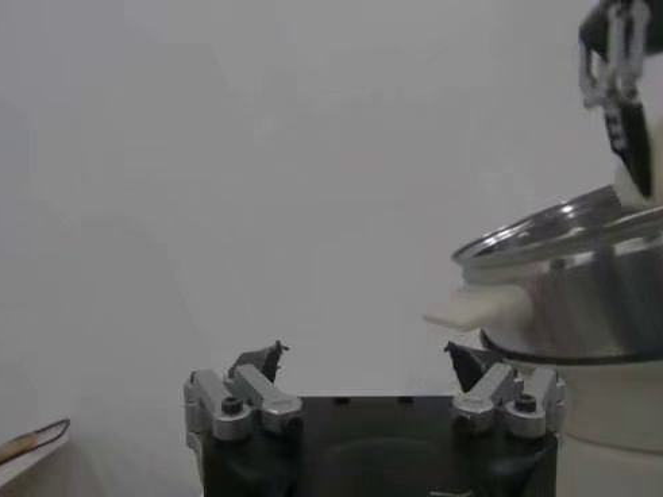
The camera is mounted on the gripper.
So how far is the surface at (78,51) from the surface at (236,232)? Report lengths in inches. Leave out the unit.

13.9

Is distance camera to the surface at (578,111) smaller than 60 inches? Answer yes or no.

yes

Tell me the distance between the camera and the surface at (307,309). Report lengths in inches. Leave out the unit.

26.8

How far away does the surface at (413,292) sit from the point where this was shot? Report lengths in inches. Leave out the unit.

26.8

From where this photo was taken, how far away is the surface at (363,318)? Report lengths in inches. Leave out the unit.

26.9

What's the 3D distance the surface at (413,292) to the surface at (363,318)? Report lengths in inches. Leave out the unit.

3.4

